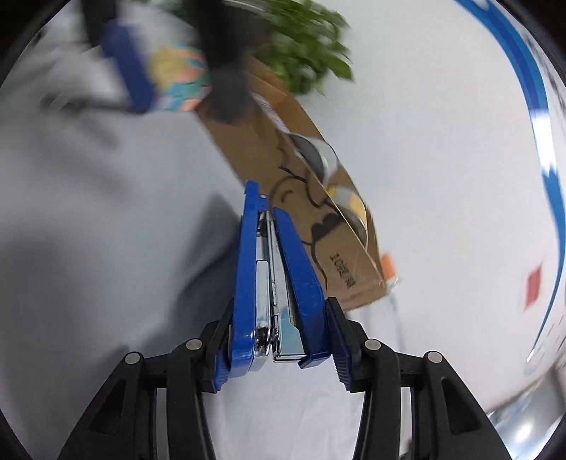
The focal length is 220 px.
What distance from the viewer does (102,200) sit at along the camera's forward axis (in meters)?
0.100

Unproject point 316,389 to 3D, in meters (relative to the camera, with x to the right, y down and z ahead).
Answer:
(0.036, 0.155, 0.198)

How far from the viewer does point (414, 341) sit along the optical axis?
32.12 inches

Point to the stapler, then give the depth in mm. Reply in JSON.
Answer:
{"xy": [272, 268], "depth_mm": 117}

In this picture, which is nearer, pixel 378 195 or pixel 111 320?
pixel 111 320

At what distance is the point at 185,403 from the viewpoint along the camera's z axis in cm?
4.5

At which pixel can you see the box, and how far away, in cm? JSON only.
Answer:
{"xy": [339, 262], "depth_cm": 25.1}

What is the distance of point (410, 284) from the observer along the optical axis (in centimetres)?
72.6

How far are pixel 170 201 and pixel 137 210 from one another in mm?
32

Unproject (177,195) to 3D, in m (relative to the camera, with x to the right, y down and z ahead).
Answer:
(-0.085, -0.041, 0.157)

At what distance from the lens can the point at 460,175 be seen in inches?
20.15

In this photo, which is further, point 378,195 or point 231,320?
point 378,195

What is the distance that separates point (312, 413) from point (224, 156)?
30.2 cm

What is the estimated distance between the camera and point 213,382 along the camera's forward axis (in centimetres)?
6.1

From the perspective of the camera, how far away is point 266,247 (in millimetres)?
131

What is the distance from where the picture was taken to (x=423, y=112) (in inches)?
18.78

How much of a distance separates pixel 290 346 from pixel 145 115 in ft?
0.737

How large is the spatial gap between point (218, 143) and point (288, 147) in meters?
0.087

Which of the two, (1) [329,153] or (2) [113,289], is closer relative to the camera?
(2) [113,289]
